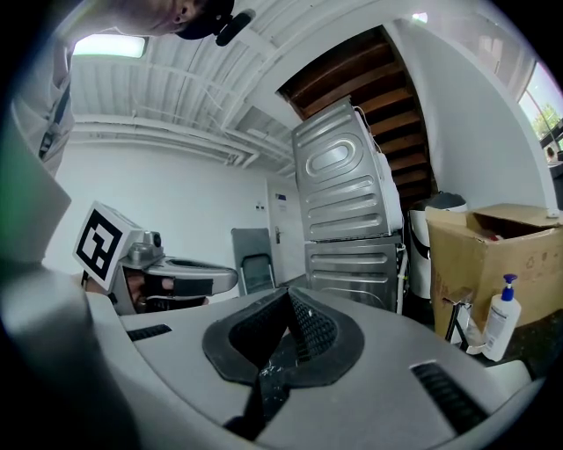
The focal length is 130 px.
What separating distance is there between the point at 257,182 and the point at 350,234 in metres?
2.131

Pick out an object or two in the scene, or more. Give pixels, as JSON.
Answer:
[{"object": "bottle", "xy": [501, 319]}]

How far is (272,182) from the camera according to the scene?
8.648 ft

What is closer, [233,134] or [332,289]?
[332,289]

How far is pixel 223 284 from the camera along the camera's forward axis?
13.7 cm

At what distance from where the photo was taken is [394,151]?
1.215m

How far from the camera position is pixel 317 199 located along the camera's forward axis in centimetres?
73.8

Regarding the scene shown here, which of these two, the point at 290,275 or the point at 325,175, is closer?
the point at 325,175

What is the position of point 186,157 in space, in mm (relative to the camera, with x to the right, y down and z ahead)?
(-1437, -960, 1547)

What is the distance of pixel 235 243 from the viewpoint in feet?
5.647

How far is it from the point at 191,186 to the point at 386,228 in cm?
211.2

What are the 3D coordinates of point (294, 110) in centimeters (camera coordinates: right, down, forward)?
(9.4, -130.4, 124.8)

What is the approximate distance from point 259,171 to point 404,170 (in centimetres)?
237.7

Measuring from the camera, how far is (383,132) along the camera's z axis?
1.096 m

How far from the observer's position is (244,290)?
1.682 meters

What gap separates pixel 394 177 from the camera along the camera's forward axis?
1.544 m

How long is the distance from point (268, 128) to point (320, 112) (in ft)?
4.650

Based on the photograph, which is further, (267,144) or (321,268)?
(267,144)
